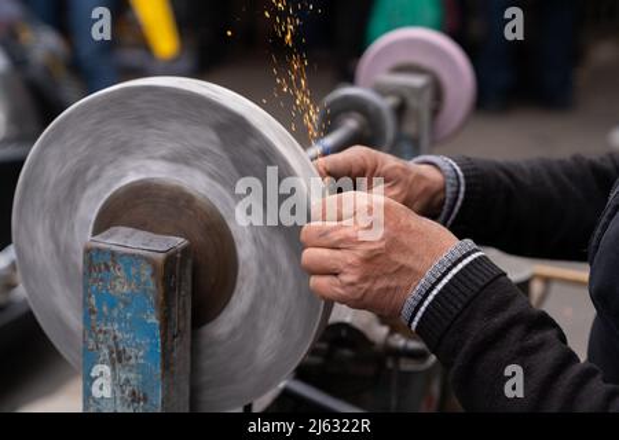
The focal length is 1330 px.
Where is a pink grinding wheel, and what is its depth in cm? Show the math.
Pixel: (425, 61)
Edge pixels: (377, 40), (473, 102)
Apparent span = sqrt((473 - 377)^2 + (102 - 40)^2) = 114 px
True span: about 21.5 cm
Depth = focal length * true span / apparent span = 1330 * 21.5 / 114 = 250.8 cm
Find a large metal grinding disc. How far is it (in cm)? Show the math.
Pixel: (174, 194)
Edge pixels: (66, 112), (300, 359)
Apparent span = sqrt((300 - 66)^2 + (359 - 112)^2) = 340 px
True span: about 31.0 cm
Depth = focal length * true span / apparent span = 1330 * 31.0 / 340 = 121.3 cm
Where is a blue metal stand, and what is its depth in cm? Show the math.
Pixel: (136, 323)
Edge pixels: (136, 231), (136, 411)
Apparent span = 411 - 231 = 180 px
True span: about 16.1 cm
Depth = focal length * true span / apparent span = 1330 * 16.1 / 180 = 119.0 cm
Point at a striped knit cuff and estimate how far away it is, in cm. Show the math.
Pixel: (447, 290)
Edge pixels: (413, 330), (482, 252)
Apparent span = sqrt((482 - 413)^2 + (330 - 252)^2) = 104 px
True span: about 9.1 cm
Depth = focal length * true span / apparent span = 1330 * 9.1 / 104 = 116.4 cm
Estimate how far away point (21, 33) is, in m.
3.056
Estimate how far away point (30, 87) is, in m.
2.911
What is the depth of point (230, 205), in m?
1.195
